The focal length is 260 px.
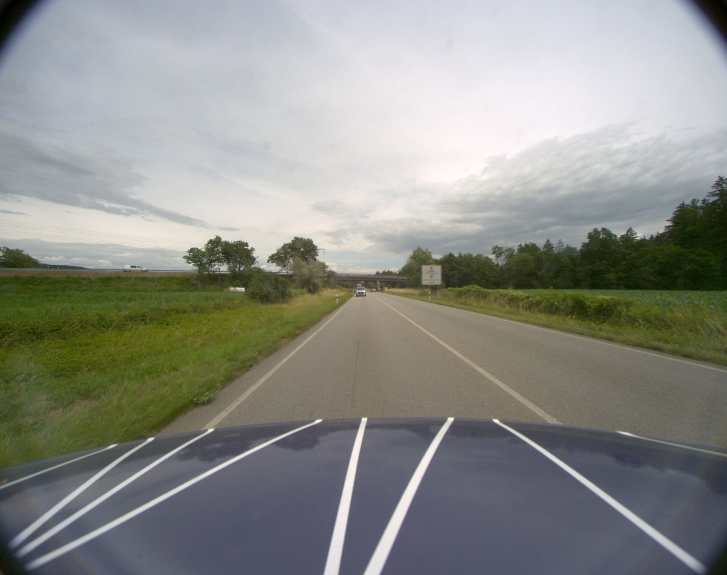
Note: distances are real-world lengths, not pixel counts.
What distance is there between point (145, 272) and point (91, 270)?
1326 centimetres

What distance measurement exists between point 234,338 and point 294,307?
15.4m

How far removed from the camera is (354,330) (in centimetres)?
1014

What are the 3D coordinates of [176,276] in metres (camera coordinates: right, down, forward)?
(-50.45, -3.61, 68.24)

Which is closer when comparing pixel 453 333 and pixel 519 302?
pixel 453 333

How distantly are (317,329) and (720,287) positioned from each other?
344 ft

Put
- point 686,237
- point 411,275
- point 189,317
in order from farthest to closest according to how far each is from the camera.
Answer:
point 686,237, point 411,275, point 189,317

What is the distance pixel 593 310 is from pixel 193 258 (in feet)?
249

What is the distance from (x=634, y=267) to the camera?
7911 centimetres

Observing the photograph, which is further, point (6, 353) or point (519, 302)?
point (519, 302)

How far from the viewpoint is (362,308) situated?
20.0m

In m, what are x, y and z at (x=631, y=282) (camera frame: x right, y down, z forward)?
(80.32, -2.51, 76.93)

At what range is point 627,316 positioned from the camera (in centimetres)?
1080

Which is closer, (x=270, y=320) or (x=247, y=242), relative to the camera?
(x=270, y=320)

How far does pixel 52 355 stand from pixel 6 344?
0.94 m

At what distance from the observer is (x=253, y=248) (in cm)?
7601

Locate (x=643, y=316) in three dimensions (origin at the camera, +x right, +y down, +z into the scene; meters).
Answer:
(11.84, 1.11, 10.84)

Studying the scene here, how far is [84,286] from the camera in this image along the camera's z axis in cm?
5588

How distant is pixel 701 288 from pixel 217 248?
128367 millimetres

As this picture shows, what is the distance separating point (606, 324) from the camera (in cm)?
1140

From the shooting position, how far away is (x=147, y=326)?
1161 centimetres

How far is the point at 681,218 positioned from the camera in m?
78.6

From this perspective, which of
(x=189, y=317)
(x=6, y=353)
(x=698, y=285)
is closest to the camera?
(x=6, y=353)
